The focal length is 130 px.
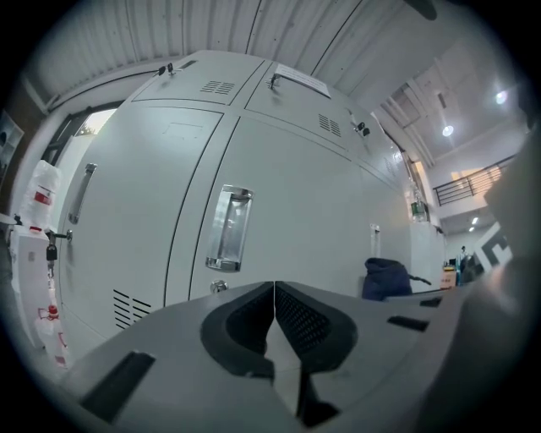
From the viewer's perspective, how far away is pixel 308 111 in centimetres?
26.6

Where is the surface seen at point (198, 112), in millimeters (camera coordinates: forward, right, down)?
(176, -135, -192)

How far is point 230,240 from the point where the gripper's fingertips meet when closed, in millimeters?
77

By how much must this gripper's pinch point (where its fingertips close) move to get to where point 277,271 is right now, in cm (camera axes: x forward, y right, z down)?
(5.1, 0.0, 1.9)

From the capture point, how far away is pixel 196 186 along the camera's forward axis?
153 millimetres

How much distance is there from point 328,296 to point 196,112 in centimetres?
32.2

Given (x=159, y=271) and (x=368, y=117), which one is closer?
(x=159, y=271)

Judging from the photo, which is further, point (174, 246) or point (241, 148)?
point (241, 148)

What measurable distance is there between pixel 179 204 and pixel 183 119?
163 millimetres

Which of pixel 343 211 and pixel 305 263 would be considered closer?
pixel 305 263

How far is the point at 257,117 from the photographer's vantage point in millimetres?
210

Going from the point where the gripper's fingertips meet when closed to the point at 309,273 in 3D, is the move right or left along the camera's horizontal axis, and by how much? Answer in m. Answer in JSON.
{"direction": "right", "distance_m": 0.047}

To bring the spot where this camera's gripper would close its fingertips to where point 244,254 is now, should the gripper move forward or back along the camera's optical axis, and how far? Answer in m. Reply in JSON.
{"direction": "forward", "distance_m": 0.044}

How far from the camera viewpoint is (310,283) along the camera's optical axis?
0.170 metres

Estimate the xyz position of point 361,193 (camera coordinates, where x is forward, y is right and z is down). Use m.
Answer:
(0.249, 0.200, -0.054)

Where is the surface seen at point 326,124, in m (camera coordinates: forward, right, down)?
(0.274, 0.143, -0.241)

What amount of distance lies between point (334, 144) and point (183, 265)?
0.365m

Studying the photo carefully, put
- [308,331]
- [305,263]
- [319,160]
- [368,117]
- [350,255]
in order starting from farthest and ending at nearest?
[368,117] → [319,160] → [350,255] → [305,263] → [308,331]

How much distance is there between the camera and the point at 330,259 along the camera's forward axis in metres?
0.189

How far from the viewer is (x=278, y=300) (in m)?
0.096

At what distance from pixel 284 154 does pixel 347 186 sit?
0.144 meters

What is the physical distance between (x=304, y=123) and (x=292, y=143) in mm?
85

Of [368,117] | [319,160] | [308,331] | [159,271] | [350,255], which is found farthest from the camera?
[368,117]

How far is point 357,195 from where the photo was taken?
0.792 feet

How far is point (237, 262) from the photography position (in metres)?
0.149

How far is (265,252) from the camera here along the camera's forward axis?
16.2 centimetres

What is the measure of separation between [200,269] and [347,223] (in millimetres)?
244
